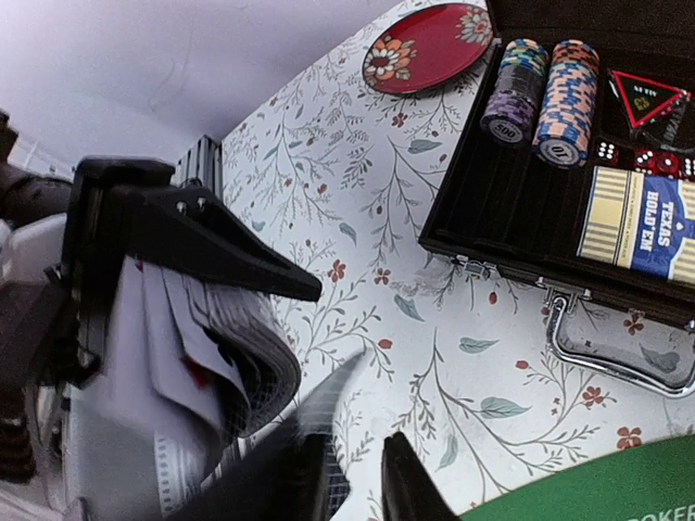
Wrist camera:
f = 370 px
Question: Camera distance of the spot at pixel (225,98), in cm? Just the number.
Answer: 56.9

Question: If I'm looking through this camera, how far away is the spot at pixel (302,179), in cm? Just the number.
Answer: 39.5

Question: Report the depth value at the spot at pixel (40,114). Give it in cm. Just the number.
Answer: 46.1

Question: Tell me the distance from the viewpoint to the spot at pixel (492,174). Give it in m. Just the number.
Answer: 0.263

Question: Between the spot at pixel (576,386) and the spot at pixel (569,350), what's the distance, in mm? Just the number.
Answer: 23

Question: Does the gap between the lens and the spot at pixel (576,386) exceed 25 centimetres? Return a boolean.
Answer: false

